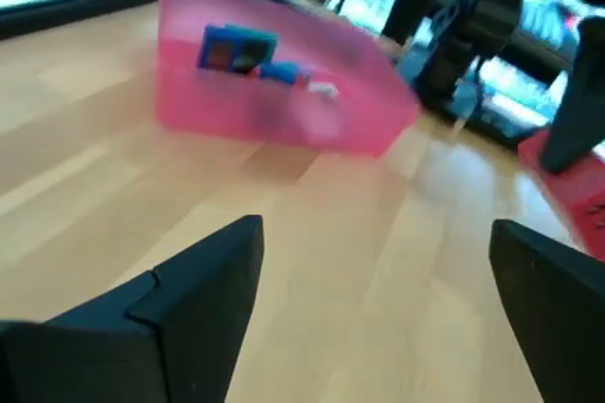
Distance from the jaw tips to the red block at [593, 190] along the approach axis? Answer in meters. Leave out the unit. 0.080
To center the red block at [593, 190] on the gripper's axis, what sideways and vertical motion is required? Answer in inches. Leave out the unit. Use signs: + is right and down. 4.0, 0.9
